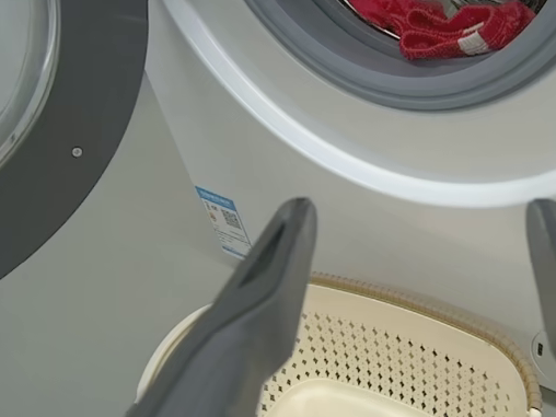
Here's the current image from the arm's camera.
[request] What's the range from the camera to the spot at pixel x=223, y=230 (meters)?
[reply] 0.660 meters.
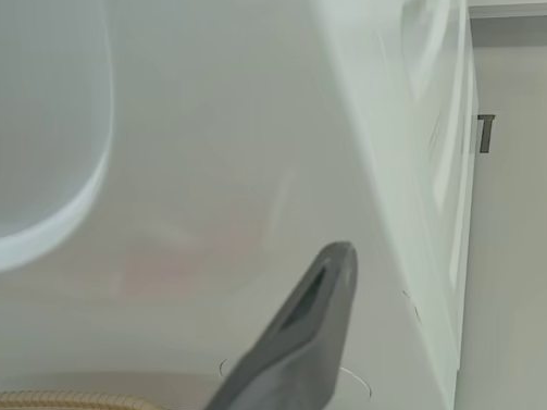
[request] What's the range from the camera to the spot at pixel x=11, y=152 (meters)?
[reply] 0.295 meters.
